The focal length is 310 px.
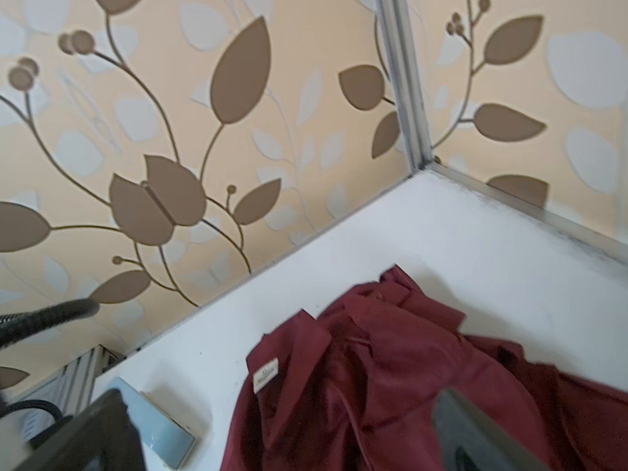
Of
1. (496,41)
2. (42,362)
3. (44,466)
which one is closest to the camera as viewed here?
(44,466)

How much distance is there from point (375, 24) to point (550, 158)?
0.321 metres

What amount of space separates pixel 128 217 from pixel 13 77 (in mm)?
230

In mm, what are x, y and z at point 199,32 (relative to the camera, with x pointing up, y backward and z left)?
(275, -431, 167)

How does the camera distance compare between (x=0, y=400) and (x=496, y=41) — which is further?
(x=496, y=41)

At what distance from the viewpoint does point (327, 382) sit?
0.313m

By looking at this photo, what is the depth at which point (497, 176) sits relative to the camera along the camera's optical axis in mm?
515

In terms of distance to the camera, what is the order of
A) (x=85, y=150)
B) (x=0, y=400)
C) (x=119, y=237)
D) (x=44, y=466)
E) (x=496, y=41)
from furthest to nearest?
(x=119, y=237) → (x=85, y=150) → (x=496, y=41) → (x=0, y=400) → (x=44, y=466)

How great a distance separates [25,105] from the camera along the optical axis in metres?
0.385

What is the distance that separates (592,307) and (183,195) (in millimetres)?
553

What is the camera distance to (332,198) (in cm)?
65.5

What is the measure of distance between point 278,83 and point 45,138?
1.179ft

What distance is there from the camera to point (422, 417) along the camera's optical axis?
275 mm

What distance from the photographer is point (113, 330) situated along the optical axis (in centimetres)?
59.4

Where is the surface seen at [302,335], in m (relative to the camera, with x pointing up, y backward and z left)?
(-0.103, -0.348, 0.014)

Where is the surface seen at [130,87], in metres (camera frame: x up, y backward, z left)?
(0.203, -0.426, 0.270)

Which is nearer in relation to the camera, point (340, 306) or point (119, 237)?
point (340, 306)

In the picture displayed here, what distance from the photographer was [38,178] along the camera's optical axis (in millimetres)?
428

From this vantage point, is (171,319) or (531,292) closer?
(531,292)

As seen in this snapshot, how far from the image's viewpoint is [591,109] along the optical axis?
0.353 metres

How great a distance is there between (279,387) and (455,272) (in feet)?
0.858

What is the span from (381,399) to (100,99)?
505 mm

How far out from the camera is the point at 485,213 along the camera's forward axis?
0.483m
